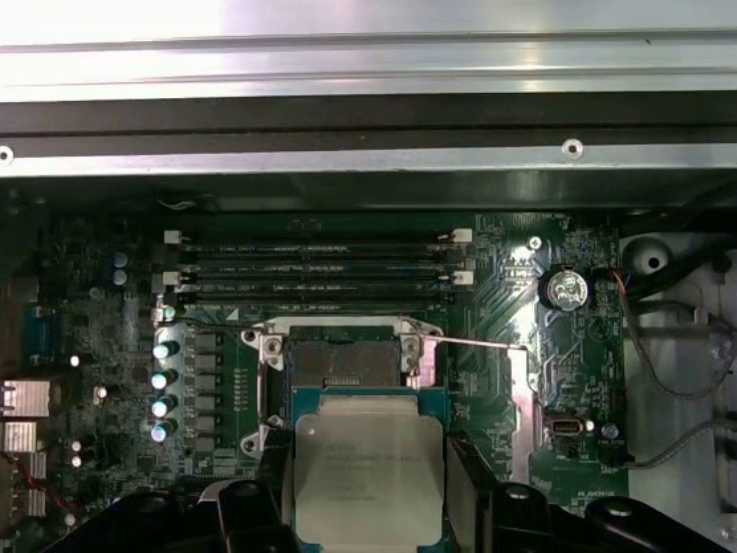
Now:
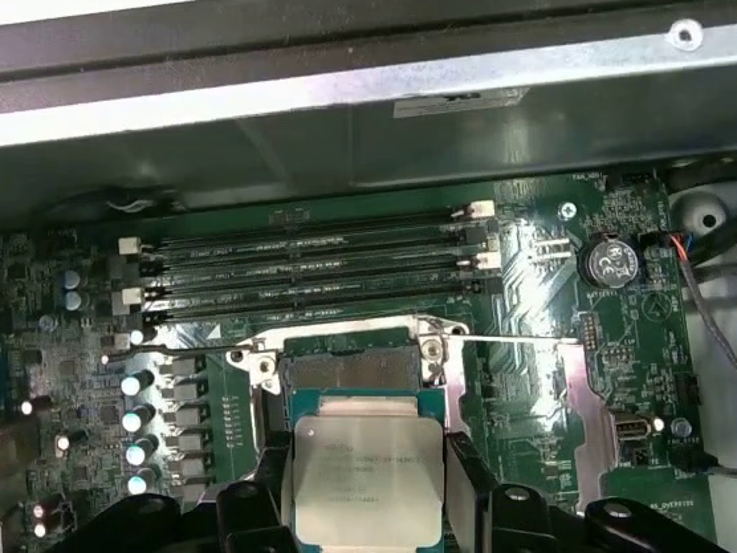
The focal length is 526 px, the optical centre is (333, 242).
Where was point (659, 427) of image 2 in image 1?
[590, 427]
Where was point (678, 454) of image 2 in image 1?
[604, 452]
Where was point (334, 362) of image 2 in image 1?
[330, 349]
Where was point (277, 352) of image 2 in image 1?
[284, 335]
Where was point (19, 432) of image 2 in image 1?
[65, 381]
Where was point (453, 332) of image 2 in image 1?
[430, 333]
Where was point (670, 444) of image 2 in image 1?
[600, 444]
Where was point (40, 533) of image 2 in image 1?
[76, 464]
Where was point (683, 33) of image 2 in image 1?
[571, 147]
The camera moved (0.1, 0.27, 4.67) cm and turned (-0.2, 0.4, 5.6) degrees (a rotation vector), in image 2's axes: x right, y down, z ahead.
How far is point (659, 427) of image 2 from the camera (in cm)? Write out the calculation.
Same point in image 1: (590, 427)
Lens distortion: small
Corrected for the turn = (590, 427) rotated by (0.2, -0.4, -5.6) degrees = (602, 399)
Parallax in x = 602 - 659 = -57 px
Pixels from centre = 602 - 333 = 269 px
Depth = (focal length * move right - pixels from centre * move ahead) / parallax = (526 * 0.1 - 269 * 4.67) / (-57) = (52.6 - 1256.23) / (-57) = -1203.63 / (-57) = 21.1 cm
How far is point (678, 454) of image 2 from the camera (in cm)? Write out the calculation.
Same point in image 1: (604, 452)
Lens distortion: small
Corrected for the turn = (604, 452) rotated by (0.2, -0.4, -5.6) degrees = (618, 422)
Parallax in x = 618 - 678 = -60 px
Pixels from centre = 618 - 333 = 285 px
Depth = (focal length * move right - pixels from centre * move ahead) / parallax = (526 * 0.1 - 285 * 4.67) / (-60) = (52.6 - 1330.95) / (-60) = -1278.35 / (-60) = 21.3 cm
